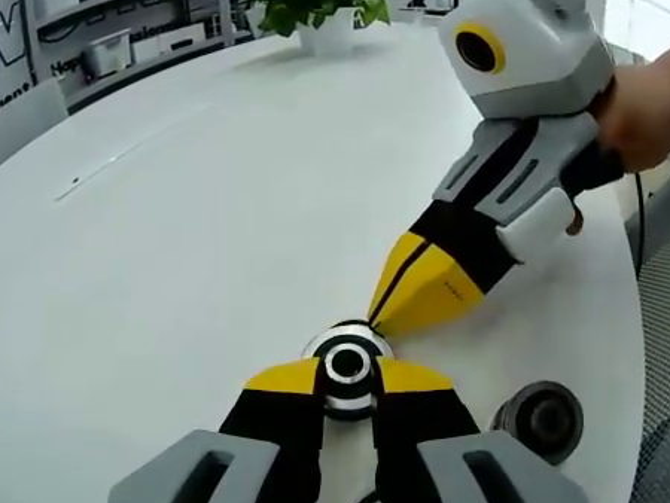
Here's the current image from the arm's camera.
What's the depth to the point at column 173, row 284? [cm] It's roughly 18.7 centimeters from the lens.
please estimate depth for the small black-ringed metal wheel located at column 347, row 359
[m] The small black-ringed metal wheel located at column 347, row 359 sits about 0.130 meters away.
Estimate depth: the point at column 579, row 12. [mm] It's 73 millimeters away.
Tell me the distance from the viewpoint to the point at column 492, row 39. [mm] 95 millimeters.
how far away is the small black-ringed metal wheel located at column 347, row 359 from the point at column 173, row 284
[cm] approx 12.7 centimeters
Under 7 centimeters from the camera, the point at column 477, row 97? No.
